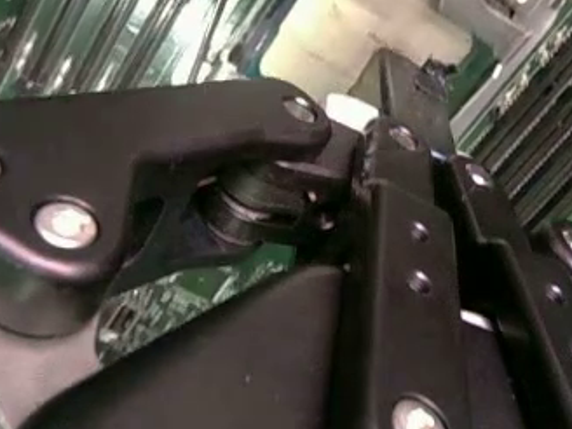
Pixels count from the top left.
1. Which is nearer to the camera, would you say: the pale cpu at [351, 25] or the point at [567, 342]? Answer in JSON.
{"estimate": "point at [567, 342]"}
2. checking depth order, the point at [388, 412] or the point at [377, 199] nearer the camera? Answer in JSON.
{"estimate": "point at [388, 412]"}
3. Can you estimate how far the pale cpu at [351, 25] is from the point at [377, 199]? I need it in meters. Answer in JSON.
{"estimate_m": 0.081}
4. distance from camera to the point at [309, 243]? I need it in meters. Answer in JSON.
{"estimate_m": 0.117}
